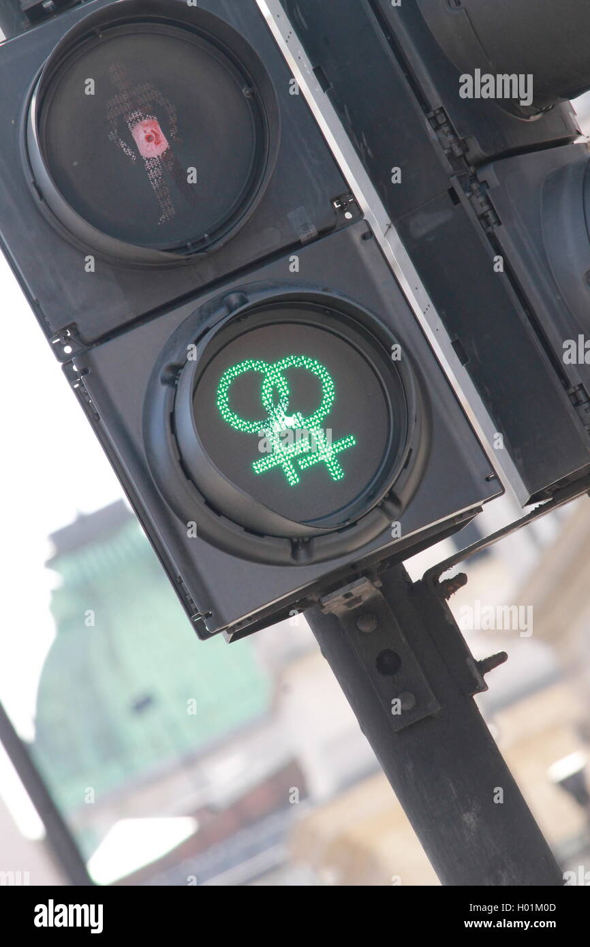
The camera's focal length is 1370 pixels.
Can you estimate how wide the dark circular lens @ 286,426 actually is?
(1) 38 centimeters (2) 8 centimeters (3) 14 centimeters (4) 23 centimeters
(4) 23 centimeters
What's the 3D distance the hinge @ 464,169 to the dark circular lens @ 286,426?
(1) 32 centimeters (2) 331 centimeters (3) 70 centimeters (4) 153 centimeters
(1) 32 centimeters
Before I do anything, I need to know how wide the black traffic light housing @ 210,493 is.
(1) 103 centimeters (2) 28 centimeters (3) 54 centimeters
(2) 28 centimeters
How long is the hinge @ 464,169, as best you can tell?
(1) 12 centimeters (2) 45 centimeters (3) 23 centimeters (4) 6 centimeters
(1) 12 centimeters
